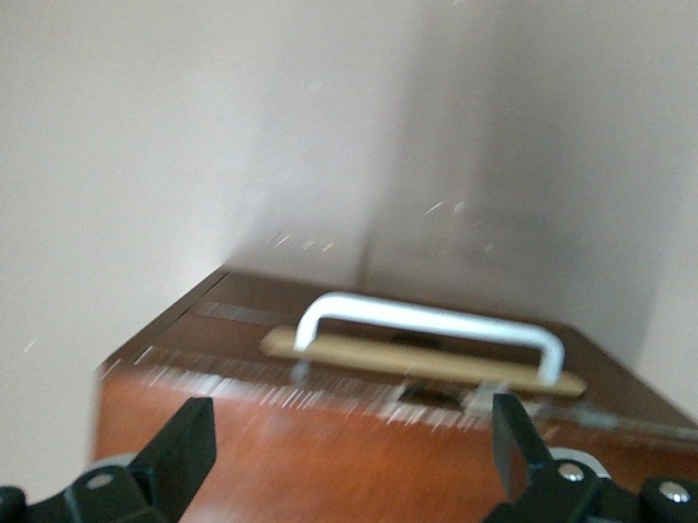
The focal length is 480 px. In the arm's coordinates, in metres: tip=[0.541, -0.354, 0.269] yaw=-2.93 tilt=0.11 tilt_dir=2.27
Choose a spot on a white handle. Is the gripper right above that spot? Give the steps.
White handle: at (337, 306)
Going straight down, the gripper lands at: (356, 302)
Gap right in the picture: about -0.011 m
Gap up in the picture: about -0.003 m
Picture right, in the arm's axes = (cos(yaw), sin(yaw)) = (cos(-2.93), sin(-2.93)) = (-0.978, -0.210)
Picture up, in the arm's axes = (-sin(yaw), cos(yaw)) = (0.210, -0.978)
Move = gap right * picture right + gap up * picture up = -0.011 * (-0.978, -0.210) + (-0.003) * (0.210, -0.978) = (0.010, 0.005) m
Goal = tip + move = (0.541, -0.354) + (0.010, 0.005) = (0.551, -0.349) m
Length of the move = sqrt(0.010^2 + 0.005^2) = 0.011 m
Lined up (within 0.02 m)? 0.011 < 0.02, so yes
